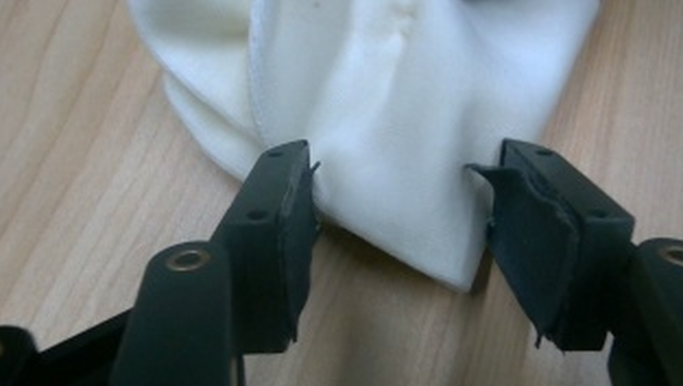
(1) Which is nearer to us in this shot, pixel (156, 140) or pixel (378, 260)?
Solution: pixel (378, 260)
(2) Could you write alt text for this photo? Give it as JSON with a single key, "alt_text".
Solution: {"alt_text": "Dark gripper jaws on either side of a folded white cloth on a light wood-grain surface"}
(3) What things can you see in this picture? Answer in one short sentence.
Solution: There is a white cloth and a pair of dark gripper jaws over a light wood-grain surface.
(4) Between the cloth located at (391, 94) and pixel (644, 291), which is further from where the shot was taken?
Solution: cloth located at (391, 94)
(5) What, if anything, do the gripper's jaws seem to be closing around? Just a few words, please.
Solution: A piece of white fabric
